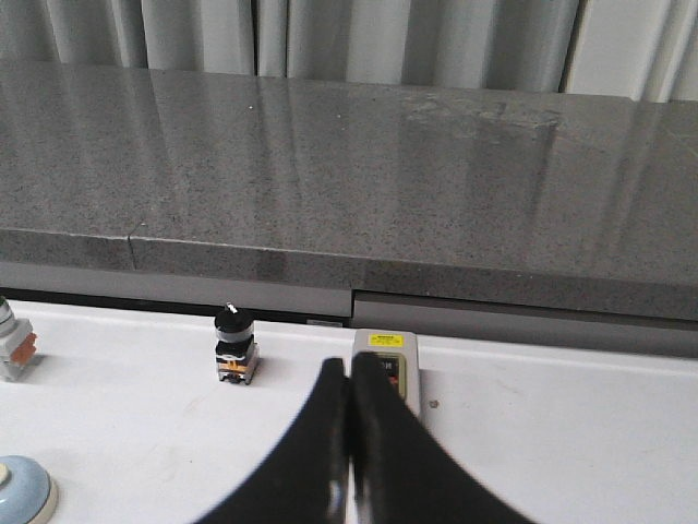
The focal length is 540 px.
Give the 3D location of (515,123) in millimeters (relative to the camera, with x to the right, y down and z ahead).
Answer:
(270, -199, 857)

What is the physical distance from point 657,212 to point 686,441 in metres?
0.261

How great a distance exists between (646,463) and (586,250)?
0.196m

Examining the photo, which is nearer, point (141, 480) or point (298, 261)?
point (141, 480)

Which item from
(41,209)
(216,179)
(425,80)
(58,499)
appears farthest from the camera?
(425,80)

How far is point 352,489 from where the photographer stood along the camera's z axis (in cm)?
9.3

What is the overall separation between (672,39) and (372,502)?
1.109m

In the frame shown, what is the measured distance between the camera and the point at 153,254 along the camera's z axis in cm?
53.5

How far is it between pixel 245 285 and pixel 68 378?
182 mm

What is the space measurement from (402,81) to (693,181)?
0.557 m

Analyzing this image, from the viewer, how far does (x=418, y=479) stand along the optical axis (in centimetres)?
6.9

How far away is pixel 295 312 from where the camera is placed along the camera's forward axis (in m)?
0.578

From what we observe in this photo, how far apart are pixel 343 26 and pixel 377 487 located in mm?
1086

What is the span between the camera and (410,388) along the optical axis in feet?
1.419

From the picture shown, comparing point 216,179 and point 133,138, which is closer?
point 216,179

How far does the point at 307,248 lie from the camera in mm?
520

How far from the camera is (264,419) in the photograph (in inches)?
18.25

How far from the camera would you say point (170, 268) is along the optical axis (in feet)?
1.774

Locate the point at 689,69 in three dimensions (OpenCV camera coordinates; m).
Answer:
(0.617, -0.322, 0.969)

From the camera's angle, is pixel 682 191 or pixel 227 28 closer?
pixel 682 191

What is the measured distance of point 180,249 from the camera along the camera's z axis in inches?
20.79

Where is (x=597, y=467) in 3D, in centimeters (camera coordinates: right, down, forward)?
(20.1, 17.4, 43.2)

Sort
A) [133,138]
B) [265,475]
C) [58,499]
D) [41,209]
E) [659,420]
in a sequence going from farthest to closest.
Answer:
[133,138] → [41,209] → [659,420] → [58,499] → [265,475]
